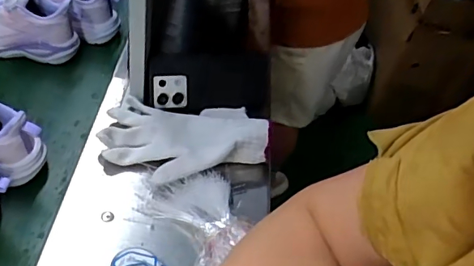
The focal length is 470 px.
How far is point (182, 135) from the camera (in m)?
0.57
